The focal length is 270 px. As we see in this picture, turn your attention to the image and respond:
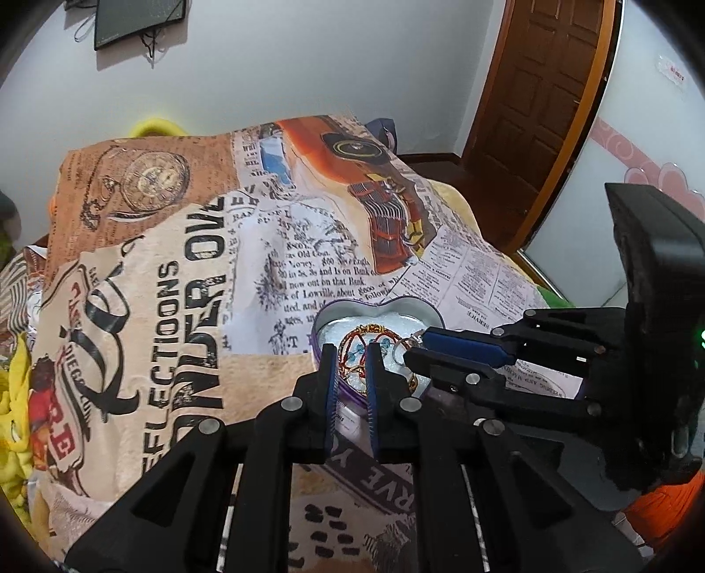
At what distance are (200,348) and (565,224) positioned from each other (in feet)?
4.16

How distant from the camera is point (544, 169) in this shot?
50.79 inches

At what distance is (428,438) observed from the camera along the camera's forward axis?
0.208 ft

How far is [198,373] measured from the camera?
15.2cm

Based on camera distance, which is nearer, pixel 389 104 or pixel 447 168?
pixel 389 104

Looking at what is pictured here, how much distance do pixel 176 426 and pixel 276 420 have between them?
105mm

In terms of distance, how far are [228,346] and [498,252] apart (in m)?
0.35

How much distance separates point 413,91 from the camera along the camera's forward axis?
1321mm

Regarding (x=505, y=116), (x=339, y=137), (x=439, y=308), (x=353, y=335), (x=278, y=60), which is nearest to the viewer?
(x=353, y=335)

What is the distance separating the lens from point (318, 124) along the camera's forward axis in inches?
22.22

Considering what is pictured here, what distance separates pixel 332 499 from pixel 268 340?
124mm

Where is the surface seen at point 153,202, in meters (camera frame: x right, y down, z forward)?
(-0.308, -0.126, 0.321)

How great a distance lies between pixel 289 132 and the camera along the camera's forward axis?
1.797 feet

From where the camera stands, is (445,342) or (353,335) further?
(353,335)

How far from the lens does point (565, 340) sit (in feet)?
0.35

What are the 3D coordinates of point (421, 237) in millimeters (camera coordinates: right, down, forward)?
(84, -58, 325)

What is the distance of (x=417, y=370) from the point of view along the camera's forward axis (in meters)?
0.14

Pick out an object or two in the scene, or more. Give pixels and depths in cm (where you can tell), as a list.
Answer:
- heart-shaped tin (407, 308): 21.3 cm
- red thread bracelet (360, 343)
- blanket (185, 273): 20.8 cm
- dark screen (136, 17)
- brown door (542, 88): 103.5 cm
